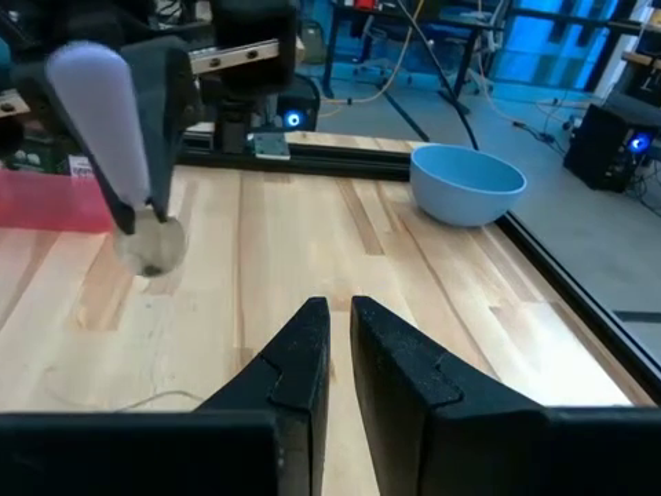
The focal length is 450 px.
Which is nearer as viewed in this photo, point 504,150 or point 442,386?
point 442,386

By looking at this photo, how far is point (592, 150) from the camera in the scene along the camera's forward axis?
126.49 inches

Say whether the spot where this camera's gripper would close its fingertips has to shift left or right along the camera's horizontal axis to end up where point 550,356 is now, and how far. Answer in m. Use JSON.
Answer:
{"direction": "right", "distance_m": 0.195}

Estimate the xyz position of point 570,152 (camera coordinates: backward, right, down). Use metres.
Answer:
(-3.396, 1.763, -0.704)

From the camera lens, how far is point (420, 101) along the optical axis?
4.369 meters

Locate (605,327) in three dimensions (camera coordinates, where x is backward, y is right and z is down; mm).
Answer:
(-449, 266, 77)

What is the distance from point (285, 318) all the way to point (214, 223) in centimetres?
17.2

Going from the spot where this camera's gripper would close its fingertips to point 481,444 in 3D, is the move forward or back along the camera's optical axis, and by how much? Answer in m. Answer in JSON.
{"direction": "back", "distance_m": 0.057}

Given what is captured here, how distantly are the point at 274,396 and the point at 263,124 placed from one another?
698 mm

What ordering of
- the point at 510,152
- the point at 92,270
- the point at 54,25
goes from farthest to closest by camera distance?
the point at 510,152, the point at 92,270, the point at 54,25

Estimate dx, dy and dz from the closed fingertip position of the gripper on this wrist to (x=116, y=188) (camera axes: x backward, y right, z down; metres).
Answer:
(-0.052, -0.083, -0.040)

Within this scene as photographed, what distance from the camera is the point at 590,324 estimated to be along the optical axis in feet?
1.525

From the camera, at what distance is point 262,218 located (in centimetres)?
54.0

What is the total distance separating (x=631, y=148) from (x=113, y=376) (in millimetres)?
3545

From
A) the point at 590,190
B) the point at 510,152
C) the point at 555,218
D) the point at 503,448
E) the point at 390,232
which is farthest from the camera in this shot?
the point at 510,152

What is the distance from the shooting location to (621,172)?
3.145 m

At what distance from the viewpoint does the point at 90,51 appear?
0.112 metres

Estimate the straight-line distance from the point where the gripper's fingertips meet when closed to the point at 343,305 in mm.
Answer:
323

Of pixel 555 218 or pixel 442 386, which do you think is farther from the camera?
pixel 555 218

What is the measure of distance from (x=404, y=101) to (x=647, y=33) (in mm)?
1860

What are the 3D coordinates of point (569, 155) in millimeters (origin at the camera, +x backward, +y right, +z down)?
(-3410, 1760, -687)

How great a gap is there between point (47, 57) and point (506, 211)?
0.524 meters

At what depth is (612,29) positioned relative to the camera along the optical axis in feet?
13.561

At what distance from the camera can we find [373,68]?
14.894 ft

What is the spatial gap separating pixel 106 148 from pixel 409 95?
15.221 feet

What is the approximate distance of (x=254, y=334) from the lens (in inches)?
14.92
